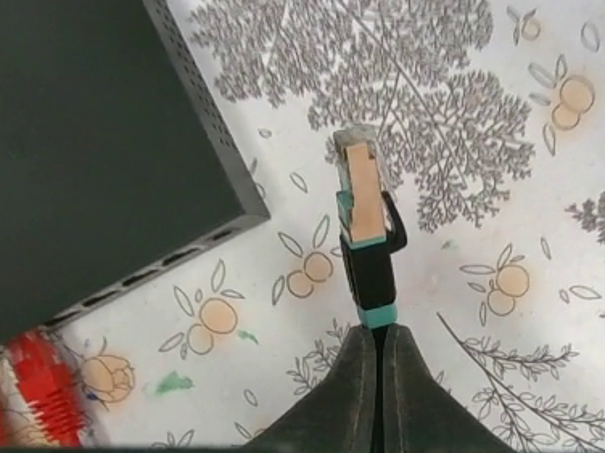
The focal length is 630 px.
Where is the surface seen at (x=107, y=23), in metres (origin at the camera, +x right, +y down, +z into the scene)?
(-0.056, -0.059, 0.196)

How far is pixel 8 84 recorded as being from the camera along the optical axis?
7.96 inches

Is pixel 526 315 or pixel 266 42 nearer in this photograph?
pixel 526 315

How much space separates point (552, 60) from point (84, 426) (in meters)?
0.187

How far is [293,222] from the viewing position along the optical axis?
205 millimetres

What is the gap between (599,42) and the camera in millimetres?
184

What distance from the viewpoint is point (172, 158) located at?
7.43 inches

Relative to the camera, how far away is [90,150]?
195mm

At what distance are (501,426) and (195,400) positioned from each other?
0.324ft

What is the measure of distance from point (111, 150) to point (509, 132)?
0.118 m

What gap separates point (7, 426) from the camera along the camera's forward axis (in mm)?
224

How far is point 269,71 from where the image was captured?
0.209 meters

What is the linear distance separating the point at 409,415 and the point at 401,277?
0.109 meters

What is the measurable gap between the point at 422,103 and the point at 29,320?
13.5 centimetres

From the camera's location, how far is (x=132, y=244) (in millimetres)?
191

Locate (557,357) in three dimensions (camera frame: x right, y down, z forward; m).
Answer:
(0.077, 0.040, 0.183)

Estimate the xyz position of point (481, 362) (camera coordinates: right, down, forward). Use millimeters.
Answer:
(55, 42, 188)

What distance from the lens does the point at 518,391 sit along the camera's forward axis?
0.185m

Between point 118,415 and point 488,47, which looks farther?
point 118,415

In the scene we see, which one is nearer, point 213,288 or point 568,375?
point 568,375

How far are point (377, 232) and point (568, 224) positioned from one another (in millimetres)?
84
